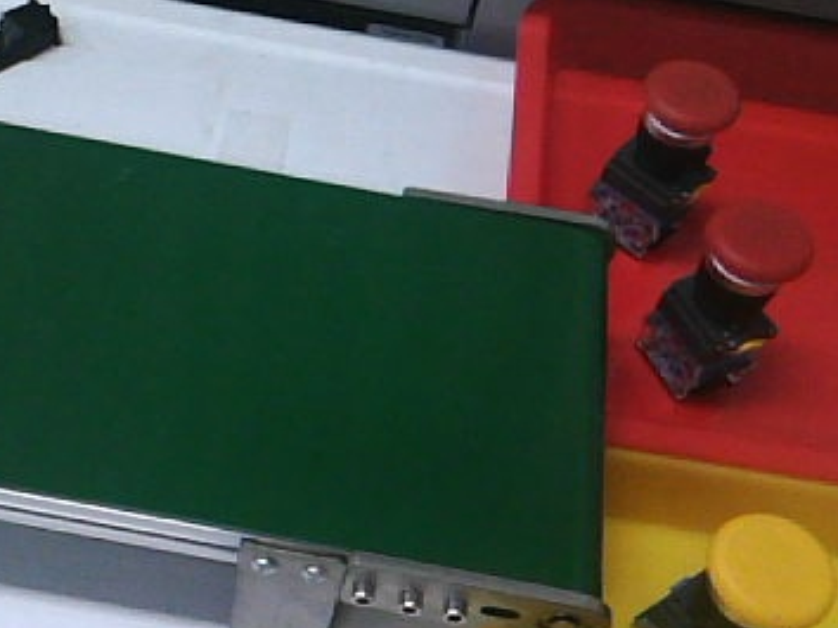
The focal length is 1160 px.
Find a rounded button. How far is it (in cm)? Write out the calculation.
Location: (687, 93)
Edges: (647, 100), (737, 100)
Apparent span = 737 - 647 = 90 px
Physical span: about 3.4 cm
Distance = focal length * physical span / apparent span = 1160 * 3.4 / 90 = 43.8 cm
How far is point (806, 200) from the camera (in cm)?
53.6
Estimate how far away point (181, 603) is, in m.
0.417
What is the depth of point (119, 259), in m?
0.403
